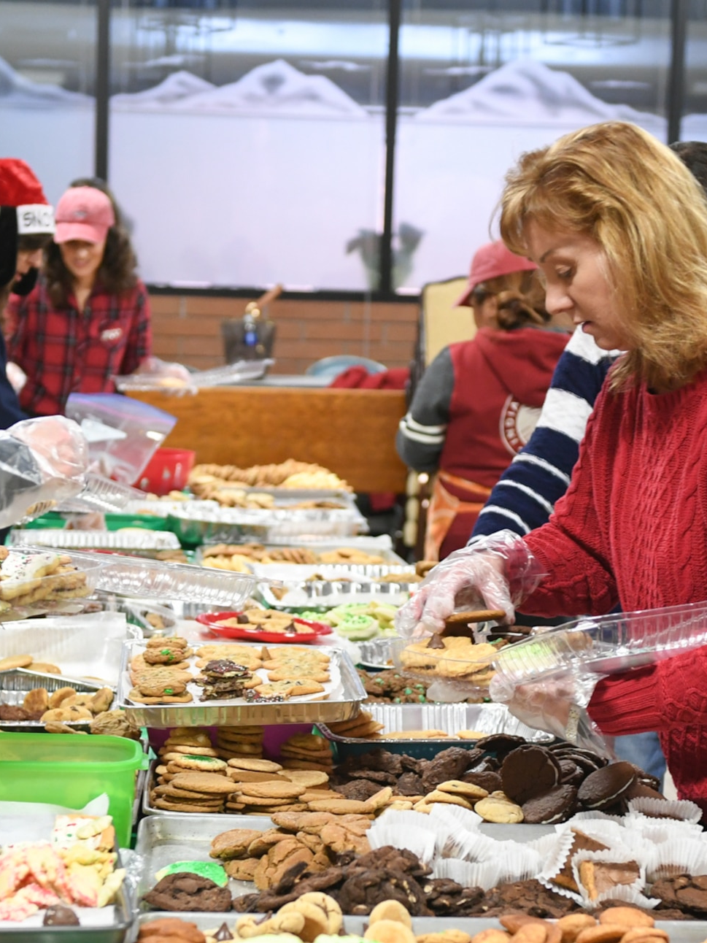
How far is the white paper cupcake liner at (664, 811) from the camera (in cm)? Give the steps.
Edge pixels: (628, 802), (702, 813)
True span ≈ 8.9 cm
Apparent span = sqrt((702 - 628)^2 + (813 - 802)^2) = 75 px
Focal length ≈ 1300 px
Depth = focal length * true span / apparent span = 1300 * 8.9 / 75 = 154.3 cm
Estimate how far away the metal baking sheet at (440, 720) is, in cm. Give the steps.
Edge pixels: (331, 742), (552, 735)
True span ≈ 35.5 cm
Apparent span = sqrt((552 - 331)^2 + (742 - 735)^2) = 221 px
Depth = focal length * true span / apparent span = 1300 * 35.5 / 221 = 208.8 cm
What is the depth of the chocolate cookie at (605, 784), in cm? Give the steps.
Edge pixels: (580, 808), (641, 773)
True span ≈ 8.8 cm
Apparent span = sqrt((641 - 580)^2 + (808 - 773)^2) = 70 px
Depth = focal length * true span / apparent span = 1300 * 8.8 / 70 = 163.4 cm
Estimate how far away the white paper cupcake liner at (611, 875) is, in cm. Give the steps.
Edge pixels: (574, 877), (643, 878)
True span ≈ 7.5 cm
Apparent span = sqrt((643 - 574)^2 + (878 - 877)^2) = 69 px
Depth = focal length * true span / apparent span = 1300 * 7.5 / 69 = 141.3 cm
